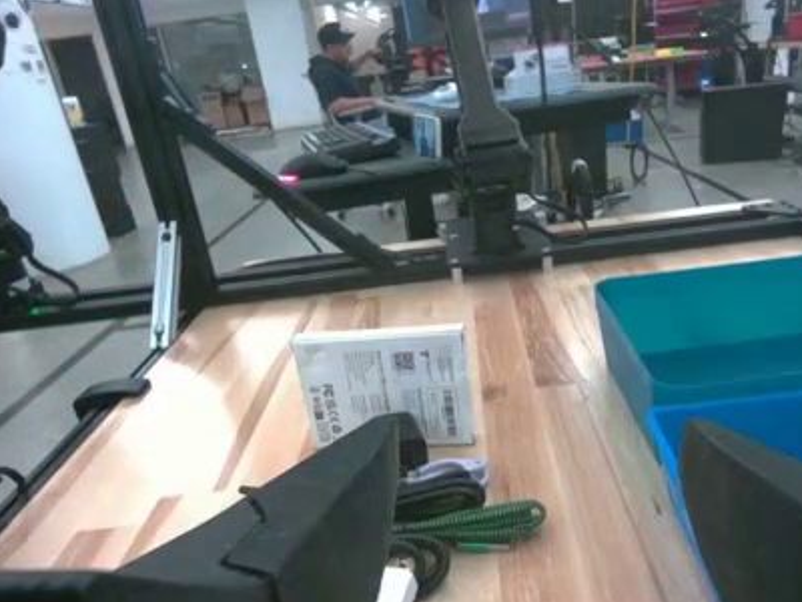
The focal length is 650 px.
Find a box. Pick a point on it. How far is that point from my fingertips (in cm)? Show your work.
Where the fingertips would meet: pixel (545, 441), depth ≈ 10.9 cm
Box: pixel (393, 368), depth ≈ 44.0 cm
Ahead = object depth − fingertip depth = 44.0 − 10.9 = 33.1 cm
Right of the fingertips ≈ -7.0 cm
Down from the fingertips ≈ 0.7 cm
Straight-line distance = √(ahead² + right² + down²) = √(33.1² + (-7.0)² + 0.7²) = 33.8 cm
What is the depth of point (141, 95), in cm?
68.4
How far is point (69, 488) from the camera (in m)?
0.457
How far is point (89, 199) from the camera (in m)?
3.706
